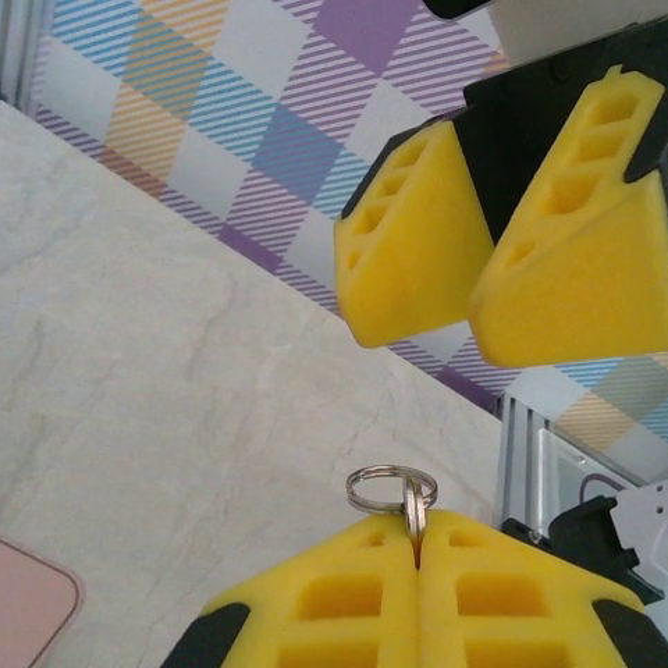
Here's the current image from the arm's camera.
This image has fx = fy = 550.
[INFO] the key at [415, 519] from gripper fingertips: 1.3 centimeters
